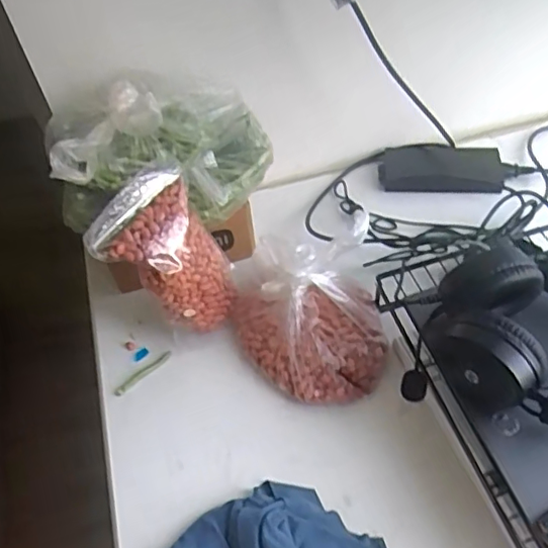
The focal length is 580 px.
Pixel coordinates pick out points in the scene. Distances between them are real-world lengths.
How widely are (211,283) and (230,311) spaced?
0.195ft

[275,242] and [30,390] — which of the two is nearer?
[275,242]

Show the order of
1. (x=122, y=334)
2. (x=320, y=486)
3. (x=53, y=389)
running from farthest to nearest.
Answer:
(x=53, y=389) > (x=122, y=334) > (x=320, y=486)

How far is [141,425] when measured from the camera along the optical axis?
2.343 feet

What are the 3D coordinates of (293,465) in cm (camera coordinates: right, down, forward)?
(2.2, 21.7, 65.7)

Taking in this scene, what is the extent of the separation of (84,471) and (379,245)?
1022 mm

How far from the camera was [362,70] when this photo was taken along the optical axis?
87.1 centimetres

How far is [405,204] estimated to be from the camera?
90.6 centimetres

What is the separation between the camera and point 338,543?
1.922ft

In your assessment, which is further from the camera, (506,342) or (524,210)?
(524,210)

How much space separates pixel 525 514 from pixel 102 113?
2.026 feet

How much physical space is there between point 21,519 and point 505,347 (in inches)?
49.13

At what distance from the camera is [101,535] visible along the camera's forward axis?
124.7 centimetres

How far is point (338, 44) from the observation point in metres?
0.843

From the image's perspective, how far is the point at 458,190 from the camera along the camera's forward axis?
0.901 metres

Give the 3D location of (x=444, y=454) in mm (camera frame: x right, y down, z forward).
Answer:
(188, 199, 638)

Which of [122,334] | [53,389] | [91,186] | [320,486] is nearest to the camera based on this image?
[320,486]

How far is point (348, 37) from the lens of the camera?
2.729ft

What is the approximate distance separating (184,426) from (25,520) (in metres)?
0.859

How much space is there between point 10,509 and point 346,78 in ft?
3.989

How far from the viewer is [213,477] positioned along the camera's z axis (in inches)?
26.15

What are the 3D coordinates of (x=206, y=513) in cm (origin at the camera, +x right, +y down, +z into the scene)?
(-7.2, 25.7, 62.4)

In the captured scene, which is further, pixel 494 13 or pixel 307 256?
pixel 494 13
